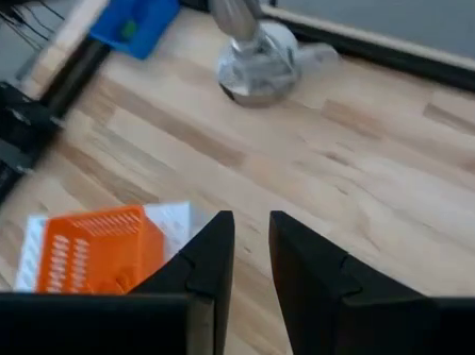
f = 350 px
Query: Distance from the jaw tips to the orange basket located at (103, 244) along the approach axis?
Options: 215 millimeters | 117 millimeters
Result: 215 millimeters
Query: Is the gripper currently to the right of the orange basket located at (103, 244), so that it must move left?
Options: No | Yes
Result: Yes
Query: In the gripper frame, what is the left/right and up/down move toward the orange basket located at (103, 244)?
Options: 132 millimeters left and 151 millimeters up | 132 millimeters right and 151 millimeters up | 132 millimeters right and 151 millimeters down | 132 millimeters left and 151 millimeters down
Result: 132 millimeters left and 151 millimeters down
